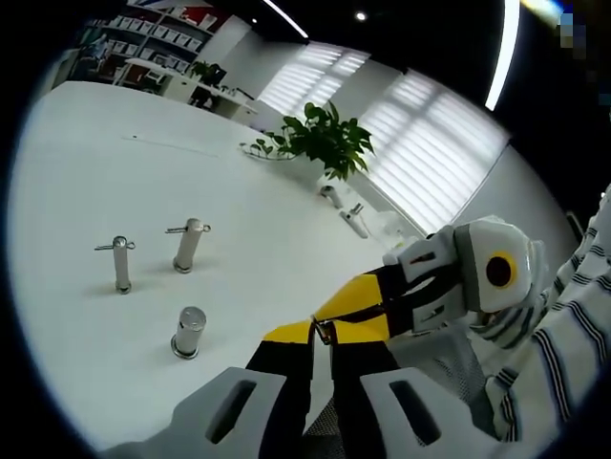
sensor-to-spot at pixel x=386, y=101 distance - 7 ft.
the spot at pixel x=359, y=192 observed depth - 8 ft.
depth to the spot at pixel x=401, y=169 - 7 ft.
the spot at pixel x=213, y=336 to the spot at pixel x=406, y=75 straight line - 11 ft.
estimated depth of the spot at pixel x=313, y=80 - 9 ft.
